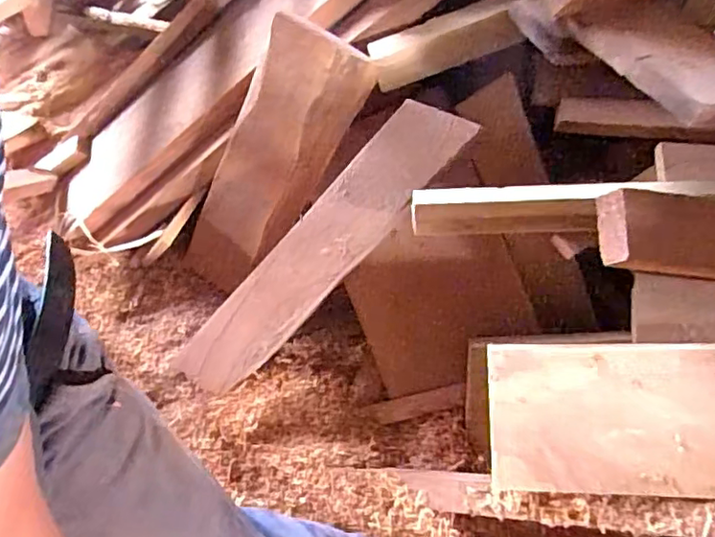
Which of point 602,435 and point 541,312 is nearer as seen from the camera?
point 602,435

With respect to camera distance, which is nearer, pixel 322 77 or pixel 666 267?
pixel 666 267

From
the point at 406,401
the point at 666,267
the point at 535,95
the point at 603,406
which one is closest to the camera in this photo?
the point at 666,267

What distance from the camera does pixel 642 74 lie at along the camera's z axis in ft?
2.662

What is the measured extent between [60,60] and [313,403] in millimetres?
1140

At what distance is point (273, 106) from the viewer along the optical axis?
1040 millimetres

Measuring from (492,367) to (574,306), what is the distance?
0.785 feet

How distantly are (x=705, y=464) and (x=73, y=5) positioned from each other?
1734mm

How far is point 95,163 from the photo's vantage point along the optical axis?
1335 millimetres

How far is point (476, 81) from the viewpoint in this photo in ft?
3.445

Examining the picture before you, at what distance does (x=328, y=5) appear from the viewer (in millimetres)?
1055

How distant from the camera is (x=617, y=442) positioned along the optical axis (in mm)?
907

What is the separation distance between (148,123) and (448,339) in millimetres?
773

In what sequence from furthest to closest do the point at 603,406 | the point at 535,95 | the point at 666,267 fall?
the point at 535,95
the point at 603,406
the point at 666,267

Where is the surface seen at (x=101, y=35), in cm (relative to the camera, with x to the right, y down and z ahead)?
(-67.4, -61.4, 153.3)

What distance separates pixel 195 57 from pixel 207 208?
319mm

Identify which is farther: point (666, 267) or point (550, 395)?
point (550, 395)

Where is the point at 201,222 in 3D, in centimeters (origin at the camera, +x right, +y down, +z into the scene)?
(-32.5, -9.5, 123.9)

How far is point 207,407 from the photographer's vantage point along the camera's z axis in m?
1.137

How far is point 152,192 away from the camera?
123.7 cm

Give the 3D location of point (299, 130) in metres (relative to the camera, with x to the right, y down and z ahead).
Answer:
(-0.103, -0.243, 1.051)

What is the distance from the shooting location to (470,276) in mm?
1099

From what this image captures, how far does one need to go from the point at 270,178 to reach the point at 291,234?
0.482 feet
